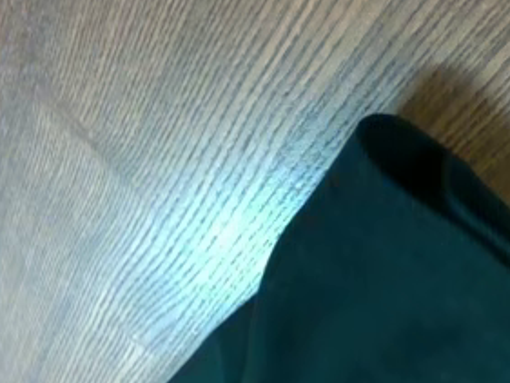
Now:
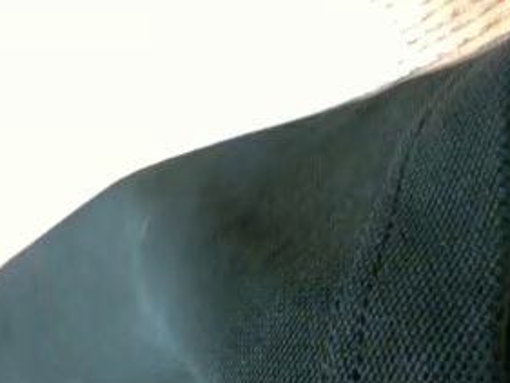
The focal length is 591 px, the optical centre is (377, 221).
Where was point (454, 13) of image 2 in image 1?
[217, 193]
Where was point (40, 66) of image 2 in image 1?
out of view
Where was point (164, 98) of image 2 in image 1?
[69, 310]
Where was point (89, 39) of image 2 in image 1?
[2, 282]
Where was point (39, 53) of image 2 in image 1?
out of view
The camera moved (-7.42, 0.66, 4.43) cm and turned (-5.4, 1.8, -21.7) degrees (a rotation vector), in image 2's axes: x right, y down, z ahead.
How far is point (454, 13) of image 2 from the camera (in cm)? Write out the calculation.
Same point in image 1: (217, 193)
Lens distortion: small
With the camera's turn undone = (217, 193) rotated by (5.4, -1.8, 21.7) degrees = (228, 75)
Shift in x = 228 - 454 = -226 px
Pixels from centre = 228 - 377 = -149 px
Depth = (focal length * move right - pixels from centre * move ahead) / shift = (591 * (-7.42) - (-149) * 4.43) / (-226) = (-4385.22 - (-660.07)) / (-226) = -3725.15 / (-226) = 16.5 cm
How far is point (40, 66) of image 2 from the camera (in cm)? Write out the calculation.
Same point in image 1: out of view, so can't triangulate
Estimated depth ≈ 28.2 cm
